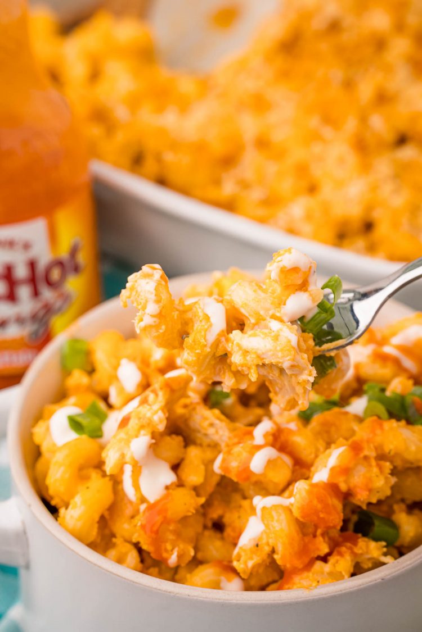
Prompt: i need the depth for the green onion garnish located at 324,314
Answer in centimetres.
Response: approximately 29.6 centimetres

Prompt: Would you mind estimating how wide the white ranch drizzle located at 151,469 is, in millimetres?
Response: approximately 8 millimetres

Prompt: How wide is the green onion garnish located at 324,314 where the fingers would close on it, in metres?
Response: approximately 0.008 metres

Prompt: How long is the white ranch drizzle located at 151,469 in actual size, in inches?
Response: approximately 0.7 inches

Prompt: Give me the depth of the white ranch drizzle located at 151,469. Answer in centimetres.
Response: approximately 30.9 centimetres

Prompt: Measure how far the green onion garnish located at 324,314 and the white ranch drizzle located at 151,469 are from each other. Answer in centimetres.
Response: approximately 6.3 centimetres

